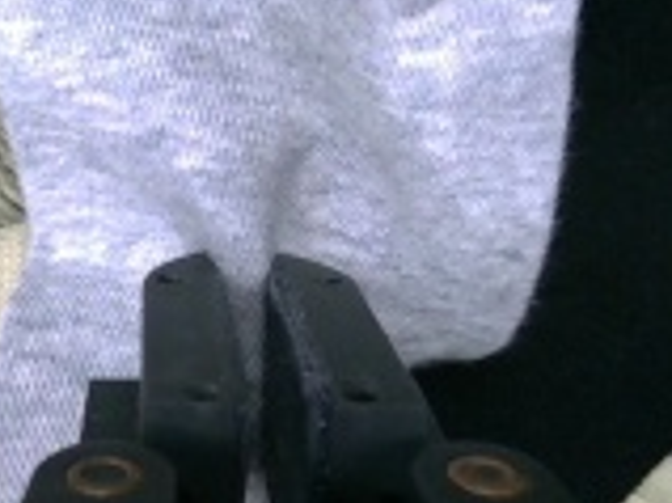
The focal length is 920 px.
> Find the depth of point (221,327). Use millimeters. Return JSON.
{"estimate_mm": 87}
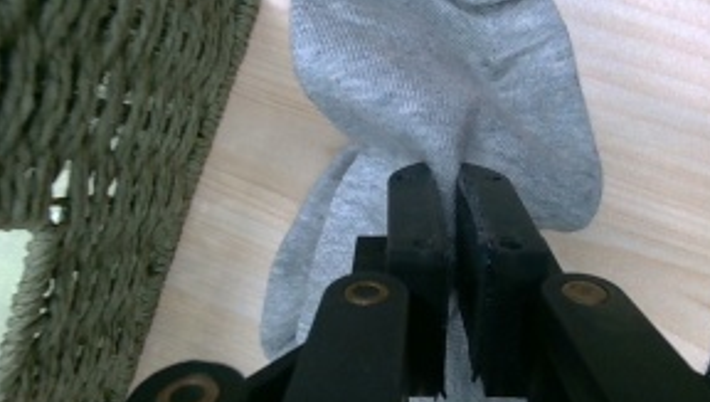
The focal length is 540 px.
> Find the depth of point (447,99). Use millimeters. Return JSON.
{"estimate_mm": 121}
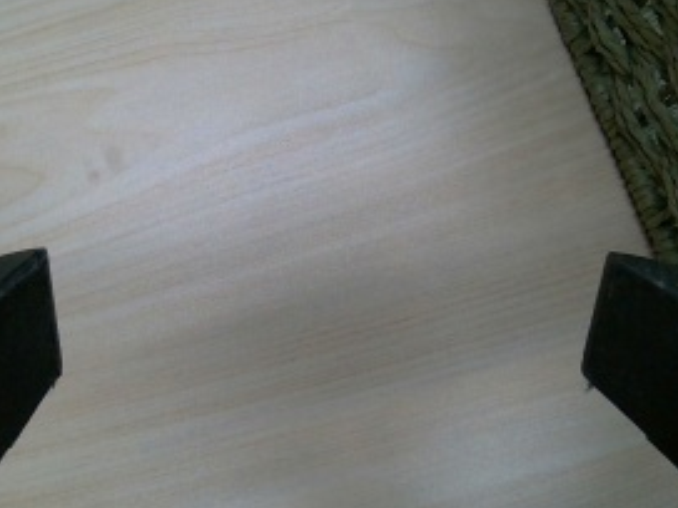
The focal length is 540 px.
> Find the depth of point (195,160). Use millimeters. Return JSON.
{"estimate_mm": 182}
